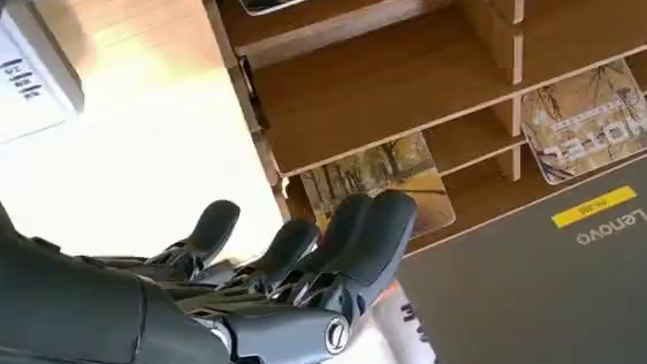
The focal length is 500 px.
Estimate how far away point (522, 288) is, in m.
0.408
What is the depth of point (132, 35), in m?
0.253
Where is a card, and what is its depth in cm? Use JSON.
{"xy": [590, 123], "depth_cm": 20.7}
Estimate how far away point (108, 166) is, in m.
0.335
